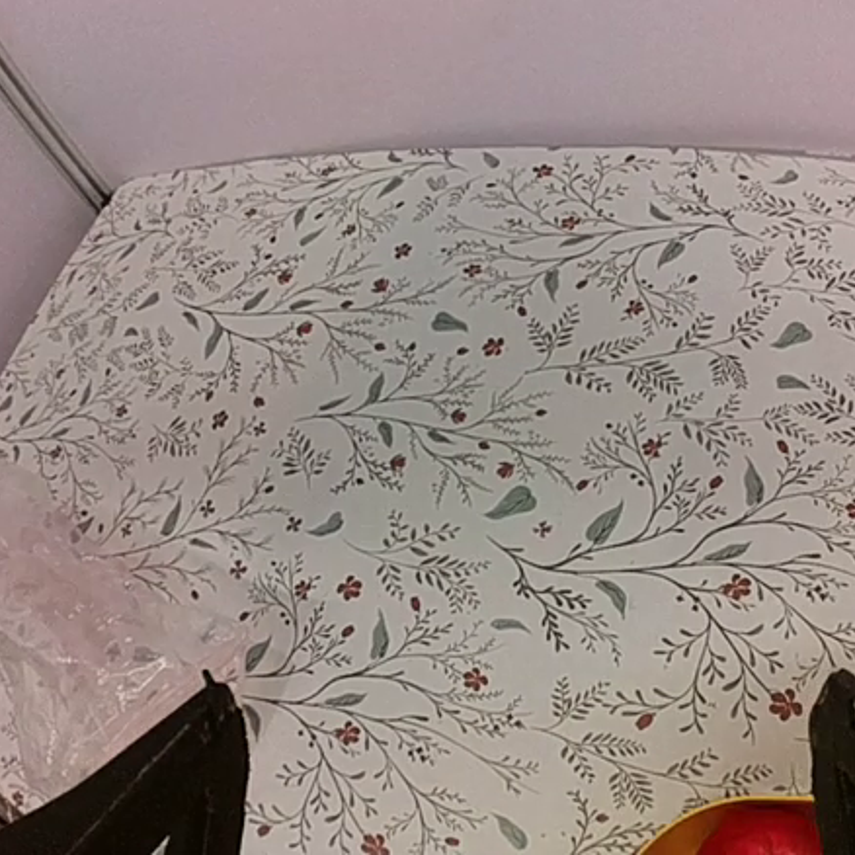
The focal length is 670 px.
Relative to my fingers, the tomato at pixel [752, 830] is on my right.
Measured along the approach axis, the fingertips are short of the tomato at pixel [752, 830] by 7 centimetres.
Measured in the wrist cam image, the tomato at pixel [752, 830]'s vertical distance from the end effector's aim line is 20 centimetres down.
